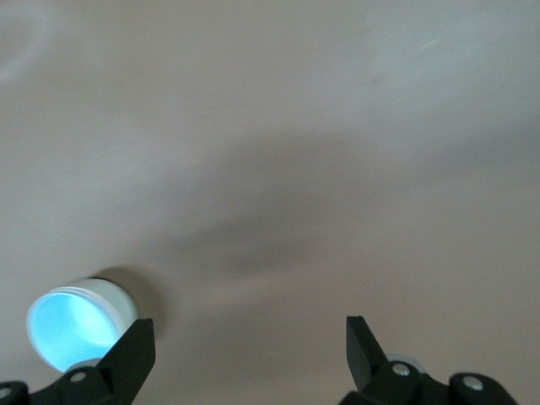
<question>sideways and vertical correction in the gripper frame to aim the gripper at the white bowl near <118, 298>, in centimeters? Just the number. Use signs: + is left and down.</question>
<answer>17.9, 8.6</answer>
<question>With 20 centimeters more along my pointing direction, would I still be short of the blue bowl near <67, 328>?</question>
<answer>Yep</answer>
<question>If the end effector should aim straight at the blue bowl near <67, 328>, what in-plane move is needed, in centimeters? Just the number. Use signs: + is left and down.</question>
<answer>24.8, 12.8</answer>
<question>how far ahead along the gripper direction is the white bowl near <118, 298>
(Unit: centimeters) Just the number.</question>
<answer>23.6</answer>
